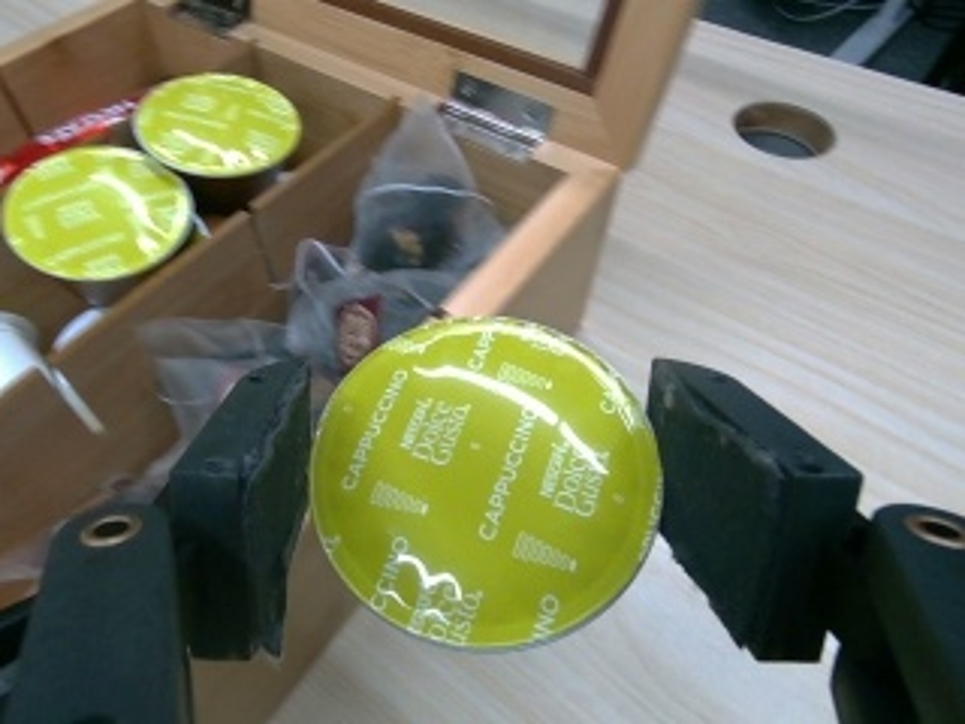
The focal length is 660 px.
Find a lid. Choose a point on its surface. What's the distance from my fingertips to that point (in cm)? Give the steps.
Where the fingertips would meet: pixel (473, 399), depth ≈ 11.2 cm
Lid: pixel (487, 469), depth ≈ 8.6 cm
Ahead = object depth - fingertip depth = 8.6 - 11.2 = -2.6 cm
Right of the fingertips ≈ 0.0 cm
Down from the fingertips ≈ 0.8 cm
Distance = √(ahead² + right² + down²) = √((-2.6)² + 0.0² + 0.8²) = 2.7 cm
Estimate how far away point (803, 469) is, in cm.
6.8
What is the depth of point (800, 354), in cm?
24.8
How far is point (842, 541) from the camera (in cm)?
6.9
